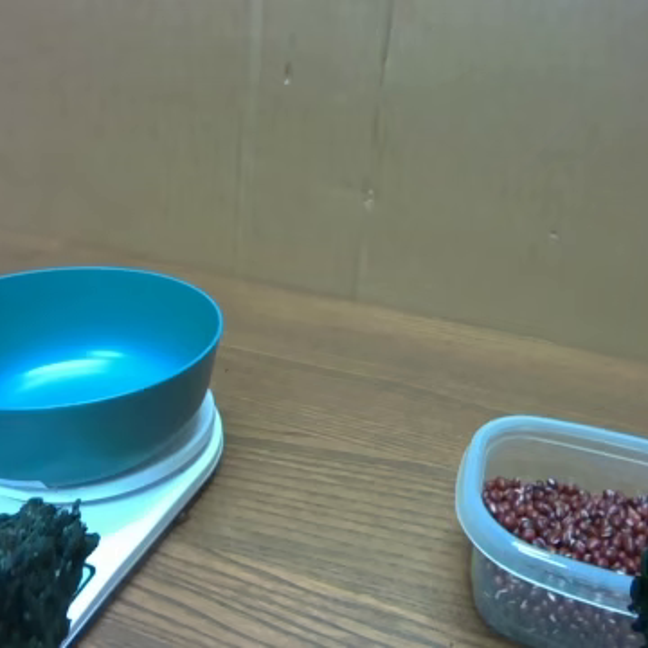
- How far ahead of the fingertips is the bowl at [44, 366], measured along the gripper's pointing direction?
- Around 260 millimeters to go.
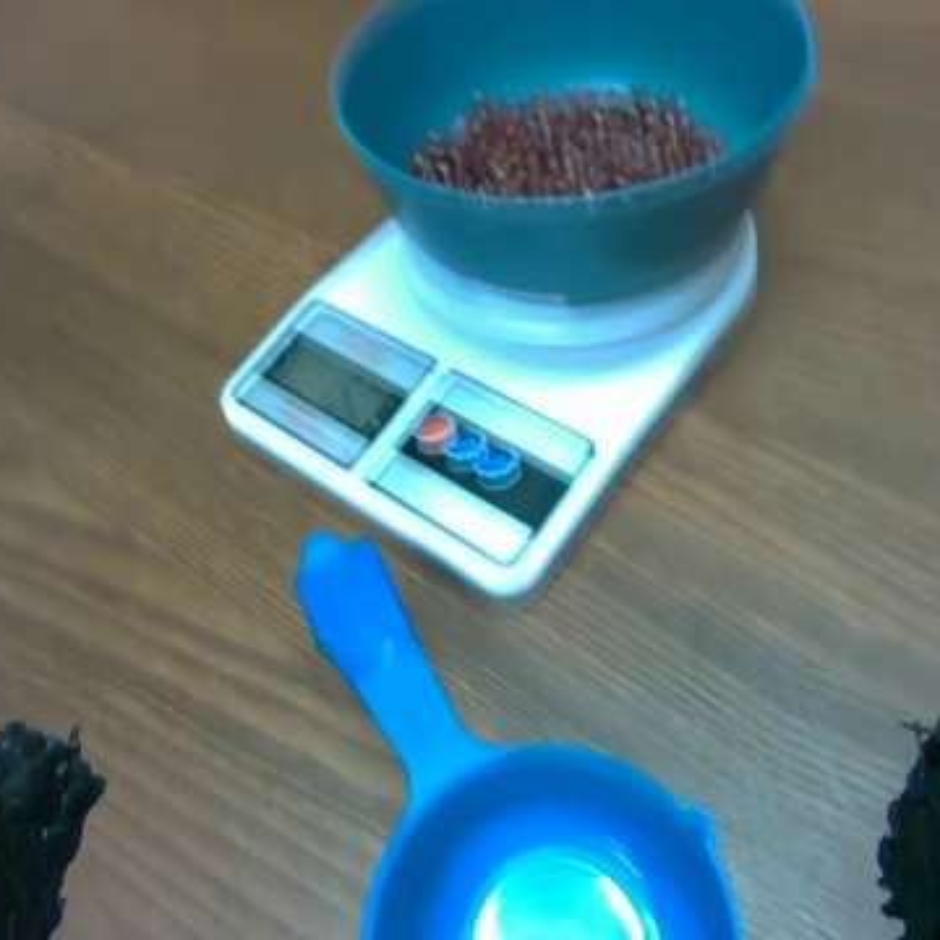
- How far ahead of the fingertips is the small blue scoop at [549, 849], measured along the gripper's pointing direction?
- Around 93 millimeters to go.
